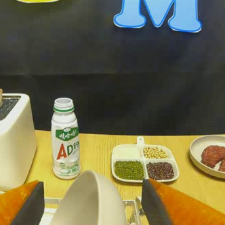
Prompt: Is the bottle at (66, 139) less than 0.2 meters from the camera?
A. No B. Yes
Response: A.

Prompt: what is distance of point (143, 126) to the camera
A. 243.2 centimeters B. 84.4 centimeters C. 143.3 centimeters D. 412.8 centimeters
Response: B.

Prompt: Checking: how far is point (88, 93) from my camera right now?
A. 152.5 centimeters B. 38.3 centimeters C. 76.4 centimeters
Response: C.

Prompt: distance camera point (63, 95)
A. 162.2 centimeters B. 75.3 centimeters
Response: B.

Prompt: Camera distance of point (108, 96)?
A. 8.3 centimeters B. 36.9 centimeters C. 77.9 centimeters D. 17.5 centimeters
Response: C.

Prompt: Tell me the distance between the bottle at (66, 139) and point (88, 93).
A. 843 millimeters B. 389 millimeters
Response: B.

